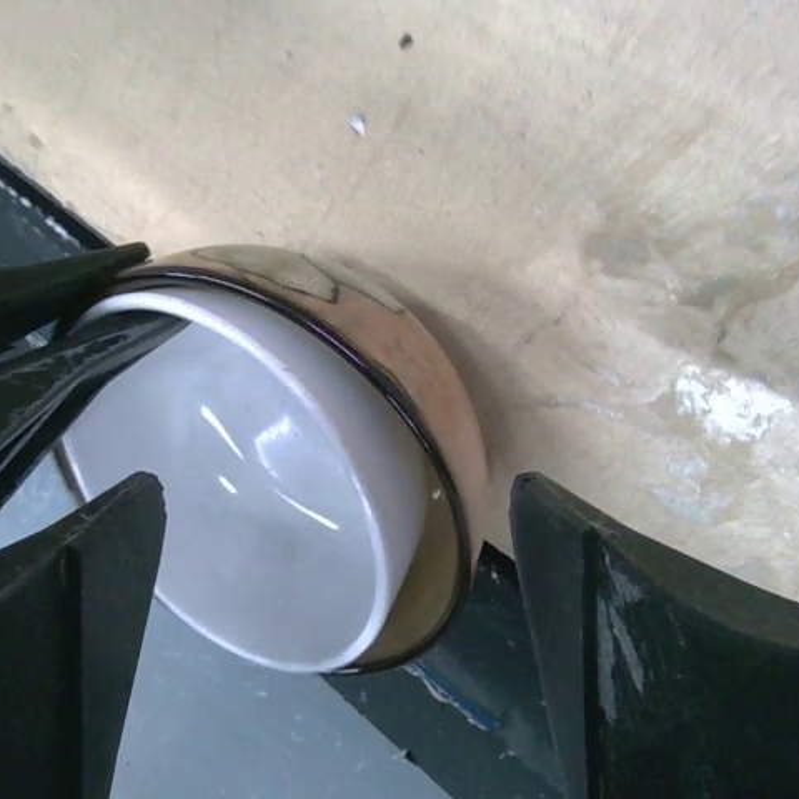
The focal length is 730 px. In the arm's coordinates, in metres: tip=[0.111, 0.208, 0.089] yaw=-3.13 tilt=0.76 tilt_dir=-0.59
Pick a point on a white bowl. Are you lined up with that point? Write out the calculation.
White bowl: at (245, 415)
Spot straight below the gripper: (374, 458)
Error right in the image ≈ -0.067 m
Error up in the image ≈ -0.023 m, after correcting for the viewing angle (in raw pixels, the point is above the landing spot)
Image right, in the arm's axes = (cos(yaw), sin(yaw)) = (cos(-3.13), sin(-3.13)) = (-1.000, -0.012)
Image up, in the arm's axes = (-sin(yaw), cos(yaw)) = (0.012, -1.000)
Move = error right * image right + error up * image up = -0.067 * (-1.000, -0.012) + (-0.023) * (0.012, -1.000) = (0.067, 0.024) m
Goal = tip + move = (0.111, 0.208) + (0.067, 0.024) = (0.178, 0.232) m
Distance to move = sqrt(0.067^2 + 0.024^2) = 0.071 m
Lined up (within 0.02 m)? 0.071 >= 0.02, so no
